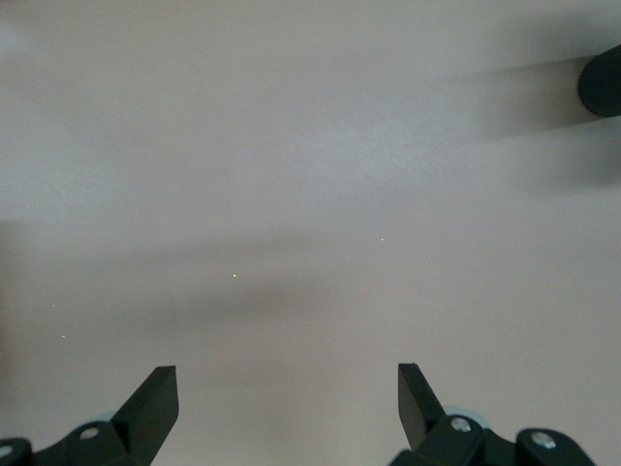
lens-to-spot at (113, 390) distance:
645 millimeters
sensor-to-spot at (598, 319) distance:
612 millimeters
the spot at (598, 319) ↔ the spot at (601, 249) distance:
118 millimeters
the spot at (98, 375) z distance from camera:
643 millimeters
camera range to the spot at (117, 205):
607 millimeters
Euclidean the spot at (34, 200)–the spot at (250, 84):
401 millimeters
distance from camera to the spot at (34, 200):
608 millimeters
